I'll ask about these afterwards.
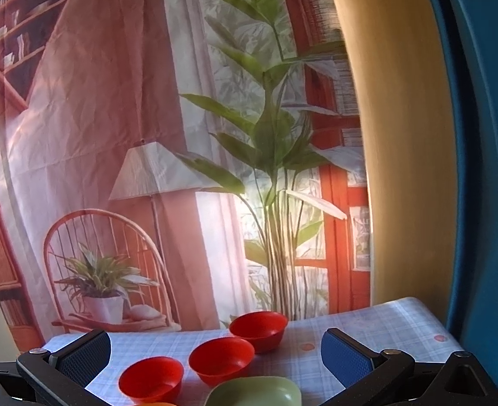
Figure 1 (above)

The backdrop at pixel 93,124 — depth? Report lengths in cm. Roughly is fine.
76

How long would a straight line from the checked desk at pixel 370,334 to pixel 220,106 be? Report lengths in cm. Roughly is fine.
58

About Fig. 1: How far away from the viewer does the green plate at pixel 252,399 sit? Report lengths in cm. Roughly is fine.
45

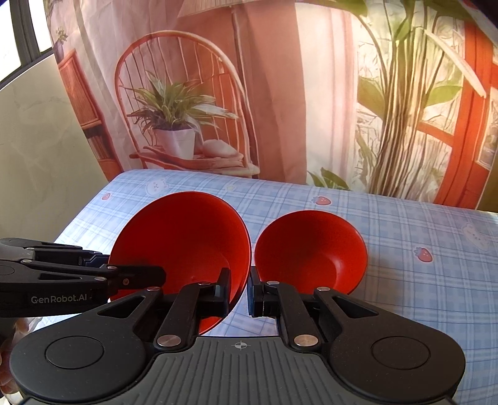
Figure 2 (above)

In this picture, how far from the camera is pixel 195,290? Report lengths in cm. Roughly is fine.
9

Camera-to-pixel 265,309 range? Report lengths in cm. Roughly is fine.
9

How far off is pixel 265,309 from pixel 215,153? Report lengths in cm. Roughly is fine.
51

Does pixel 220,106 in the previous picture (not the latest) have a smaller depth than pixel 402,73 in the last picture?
no

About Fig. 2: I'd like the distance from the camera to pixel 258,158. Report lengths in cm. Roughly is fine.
53

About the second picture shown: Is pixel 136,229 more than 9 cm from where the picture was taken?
yes

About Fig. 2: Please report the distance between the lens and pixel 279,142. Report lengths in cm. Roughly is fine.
47

